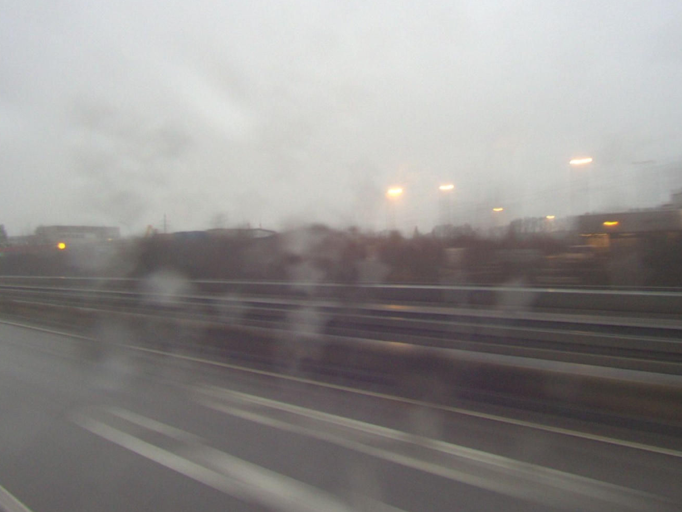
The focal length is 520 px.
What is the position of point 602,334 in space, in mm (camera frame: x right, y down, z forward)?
(2859, 830, 5676)

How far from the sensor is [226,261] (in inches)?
1295

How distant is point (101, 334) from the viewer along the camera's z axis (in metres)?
11.5

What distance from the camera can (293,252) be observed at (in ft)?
109

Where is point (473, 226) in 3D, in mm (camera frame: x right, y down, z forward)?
(6028, -1310, 23517)

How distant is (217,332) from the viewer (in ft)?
34.0

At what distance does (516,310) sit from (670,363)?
1692 millimetres

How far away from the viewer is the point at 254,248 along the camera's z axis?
33.3 meters

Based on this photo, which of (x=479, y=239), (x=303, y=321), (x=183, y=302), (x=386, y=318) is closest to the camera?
(x=386, y=318)

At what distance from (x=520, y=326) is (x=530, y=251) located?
50.8ft

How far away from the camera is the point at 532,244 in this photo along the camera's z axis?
2060 cm

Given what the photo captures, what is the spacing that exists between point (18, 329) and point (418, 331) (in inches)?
435

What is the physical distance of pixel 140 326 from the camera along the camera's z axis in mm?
11741

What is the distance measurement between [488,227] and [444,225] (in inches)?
164

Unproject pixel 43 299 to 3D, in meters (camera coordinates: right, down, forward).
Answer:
(-8.65, 1.24, 14.99)

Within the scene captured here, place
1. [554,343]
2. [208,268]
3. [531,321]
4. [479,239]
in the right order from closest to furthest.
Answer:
1. [554,343]
2. [531,321]
3. [479,239]
4. [208,268]

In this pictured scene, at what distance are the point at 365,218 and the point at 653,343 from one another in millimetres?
25225

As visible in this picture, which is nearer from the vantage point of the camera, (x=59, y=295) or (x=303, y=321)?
(x=303, y=321)

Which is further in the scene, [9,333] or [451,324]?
[9,333]

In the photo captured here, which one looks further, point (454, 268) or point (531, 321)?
point (454, 268)

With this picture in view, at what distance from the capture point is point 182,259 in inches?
1444

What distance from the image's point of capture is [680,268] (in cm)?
1775

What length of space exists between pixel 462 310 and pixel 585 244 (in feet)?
57.1
